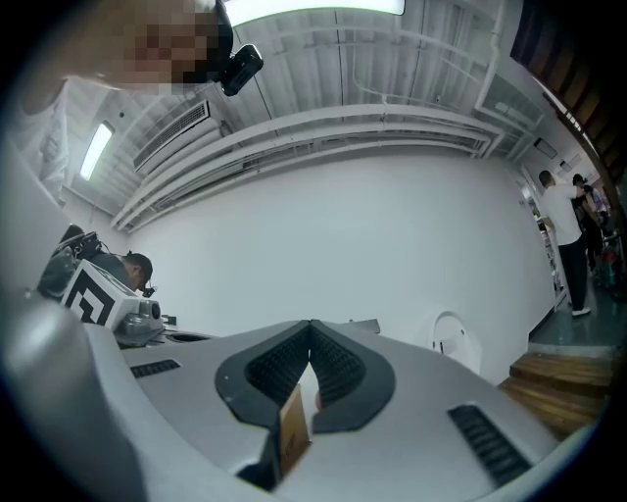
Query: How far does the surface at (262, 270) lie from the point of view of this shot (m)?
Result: The distance from the camera to the surface at (262, 270) is 1.13m.
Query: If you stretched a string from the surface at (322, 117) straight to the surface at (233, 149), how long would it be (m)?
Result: From the surface at (322, 117) to the surface at (233, 149) it is 0.93m.
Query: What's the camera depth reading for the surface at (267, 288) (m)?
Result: The surface at (267, 288) appears at a camera distance of 1.07m.
